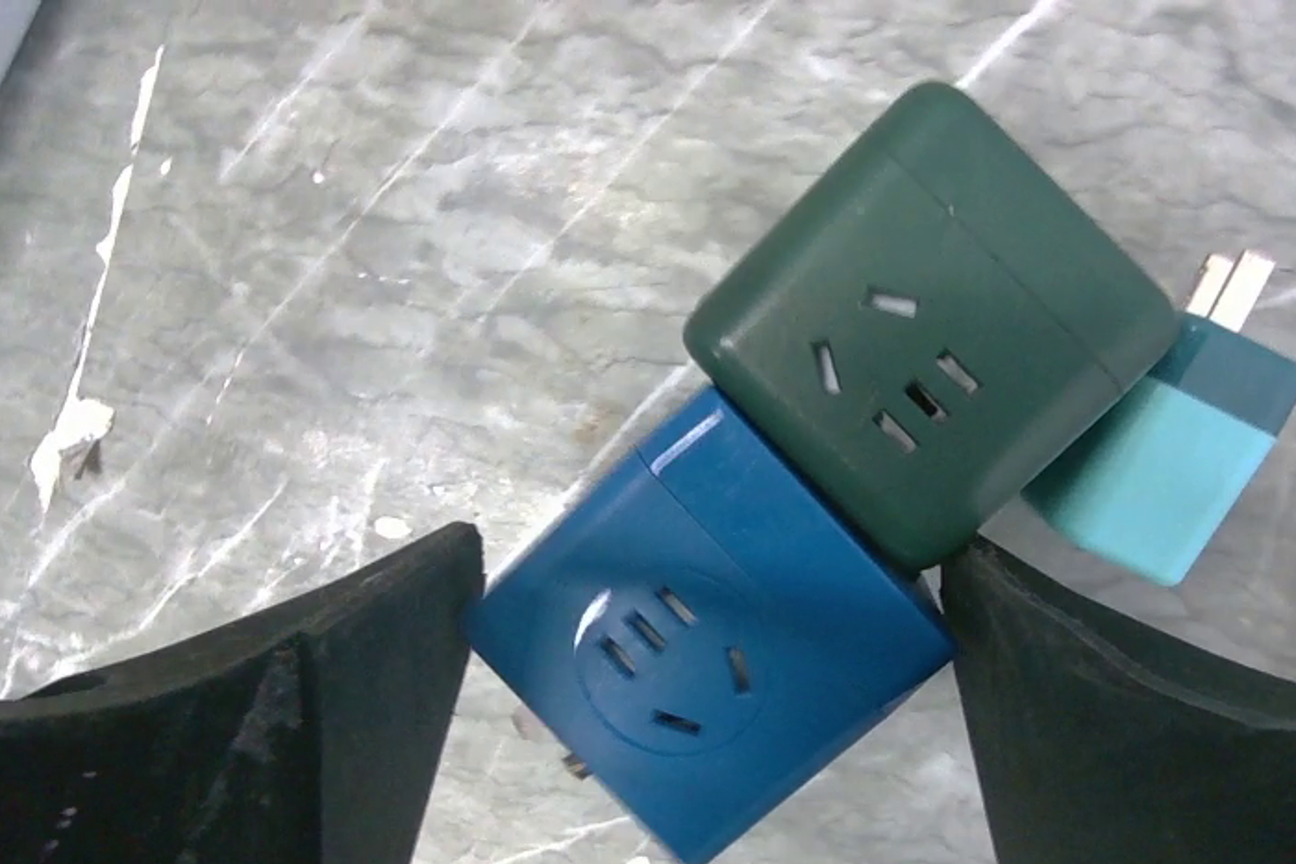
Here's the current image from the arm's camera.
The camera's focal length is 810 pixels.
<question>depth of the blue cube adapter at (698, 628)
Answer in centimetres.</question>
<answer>12.5 centimetres.</answer>
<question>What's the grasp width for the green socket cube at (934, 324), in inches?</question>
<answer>2.2 inches.</answer>
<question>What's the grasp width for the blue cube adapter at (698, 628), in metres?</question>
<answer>0.057 metres.</answer>
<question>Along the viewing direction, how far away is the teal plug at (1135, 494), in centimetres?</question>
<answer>13.9 centimetres.</answer>
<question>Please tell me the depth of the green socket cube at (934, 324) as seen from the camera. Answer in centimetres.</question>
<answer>12.0 centimetres.</answer>
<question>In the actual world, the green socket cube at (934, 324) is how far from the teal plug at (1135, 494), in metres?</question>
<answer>0.052 metres.</answer>
